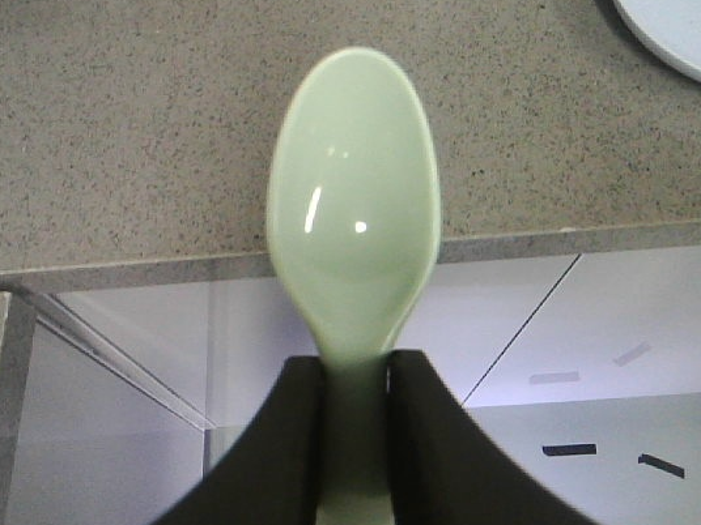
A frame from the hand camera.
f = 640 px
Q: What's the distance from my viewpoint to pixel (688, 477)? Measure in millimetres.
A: ~1142 mm.
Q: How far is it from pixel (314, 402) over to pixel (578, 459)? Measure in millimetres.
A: ~1176 mm.
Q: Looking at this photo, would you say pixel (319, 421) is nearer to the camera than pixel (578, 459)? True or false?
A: True.
